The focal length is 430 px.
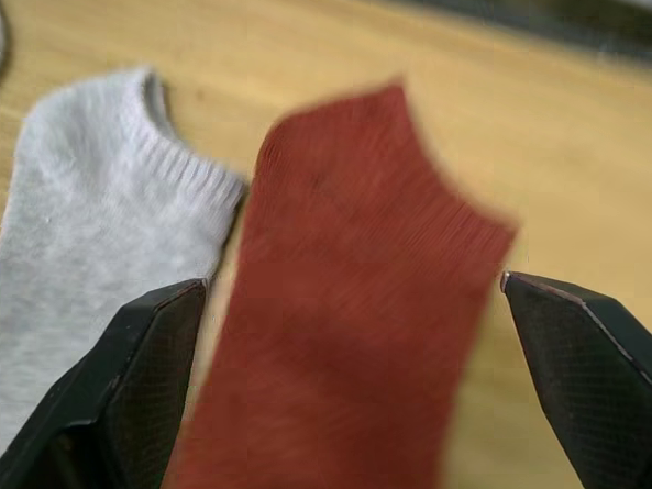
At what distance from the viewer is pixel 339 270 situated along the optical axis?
141mm

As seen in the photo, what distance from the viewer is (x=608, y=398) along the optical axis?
0.068m

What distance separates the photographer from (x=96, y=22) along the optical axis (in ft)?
0.571

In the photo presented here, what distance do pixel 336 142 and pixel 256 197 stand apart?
0.118ft

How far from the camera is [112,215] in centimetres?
14.1

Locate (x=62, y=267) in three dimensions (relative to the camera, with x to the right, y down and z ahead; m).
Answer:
(-0.086, 0.008, 0.138)

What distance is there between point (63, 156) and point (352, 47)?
0.117 m

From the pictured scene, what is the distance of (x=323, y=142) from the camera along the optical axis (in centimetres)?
15.7

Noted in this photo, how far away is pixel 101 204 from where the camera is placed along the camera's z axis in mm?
143

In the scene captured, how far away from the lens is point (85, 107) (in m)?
0.154

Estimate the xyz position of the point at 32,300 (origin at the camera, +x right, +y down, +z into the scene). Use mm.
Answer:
(-94, 18, 135)

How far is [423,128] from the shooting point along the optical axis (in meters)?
0.159

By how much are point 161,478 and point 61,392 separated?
2.5 cm

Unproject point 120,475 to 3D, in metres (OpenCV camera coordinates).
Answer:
(-0.030, 0.034, 0.062)

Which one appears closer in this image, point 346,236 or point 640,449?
point 640,449

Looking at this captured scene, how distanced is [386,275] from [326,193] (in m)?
0.035

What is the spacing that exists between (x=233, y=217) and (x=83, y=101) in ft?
0.240

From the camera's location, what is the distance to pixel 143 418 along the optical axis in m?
0.067

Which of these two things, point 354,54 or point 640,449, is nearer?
point 640,449

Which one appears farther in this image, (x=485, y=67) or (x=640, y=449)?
(x=485, y=67)

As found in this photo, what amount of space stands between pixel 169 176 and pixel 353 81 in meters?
0.078
